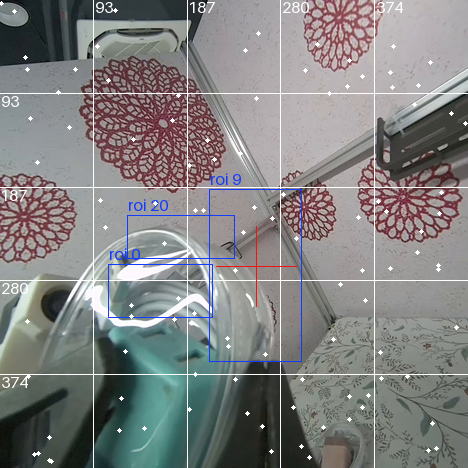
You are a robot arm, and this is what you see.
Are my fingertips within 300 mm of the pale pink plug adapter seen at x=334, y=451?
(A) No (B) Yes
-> (A) No
